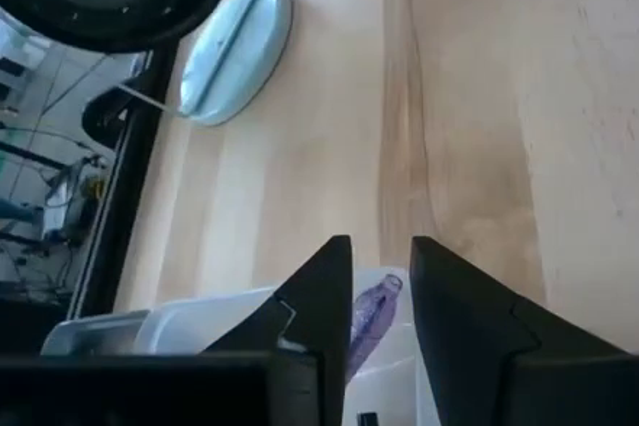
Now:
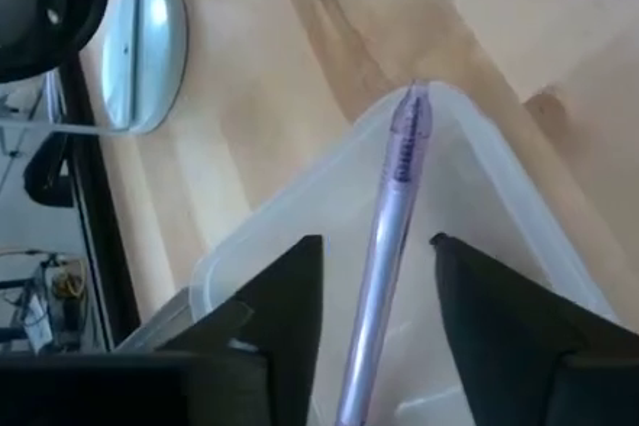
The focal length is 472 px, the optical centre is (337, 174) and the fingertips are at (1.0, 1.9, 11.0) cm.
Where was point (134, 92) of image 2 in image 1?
[209, 84]
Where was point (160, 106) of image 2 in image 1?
[227, 108]
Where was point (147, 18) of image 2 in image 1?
[253, 21]
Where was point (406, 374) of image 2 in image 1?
out of view
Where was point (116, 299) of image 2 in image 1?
[108, 254]
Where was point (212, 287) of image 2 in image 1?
[163, 333]
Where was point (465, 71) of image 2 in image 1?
[511, 257]
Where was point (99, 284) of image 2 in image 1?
[100, 235]
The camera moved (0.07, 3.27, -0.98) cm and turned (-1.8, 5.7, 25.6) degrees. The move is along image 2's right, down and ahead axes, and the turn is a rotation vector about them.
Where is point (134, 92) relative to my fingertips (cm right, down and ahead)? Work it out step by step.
Same point in image 1: (209, 84)
Lens distortion: small
Corrected for the turn = (209, 84) rotated by (1.8, -5.7, -25.6) degrees = (127, 143)
Disparity in y = 143 - 92 = 51 px
Pixels from centre = 143 - 174 = -31 px
Depth = (focal length * move down - pixels from centre * move ahead) / disparity = (472 * 3.27 - (-31) * (-0.98)) / 51 = (1543.44 - 30.38) / 51 = 1513.06 / 51 = 29.7 cm
Right of the camera: about -12.9 cm
Down from the camera: about -5.2 cm
Offset = (right, down, depth) - fingertips = (-12.9, -5.2, 29.7) - (1.0, 1.9, 11.0) = (-13.9, -7.1, 18.7) cm
Is that point where the fingertips would close? no
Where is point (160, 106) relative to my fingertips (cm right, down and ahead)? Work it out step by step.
Same point in image 1: (227, 108)
Lens distortion: small
Corrected for the turn = (227, 108) rotated by (1.8, -5.7, -25.6) degrees = (155, 158)
Disparity in y = 158 - 106 = 52 px
Pixels from centre = 158 - 174 = -16 px
Depth = (focal length * move down - pixels from centre * move ahead) / disparity = (472 * 3.27 - (-16) * (-0.98)) / 52 = (1543.44 - 15.68) / 52 = 1527.76 / 52 = 29.4 cm
Right of the camera = (x - centre x) * depth / focal length = (160 - 337) * 29.4 / 472 = -11.0 cm
Down from the camera = (y - centre y) * depth / focal length = (106 - 174) * 29.4 / 472 = -4.2 cm
Offset = (right, down, depth) - fingertips = (-11.0, -4.2, 29.4) - (1.0, 1.9, 11.0) = (-12.0, -6.1, 18.4) cm
Is that point where the fingertips would close? no
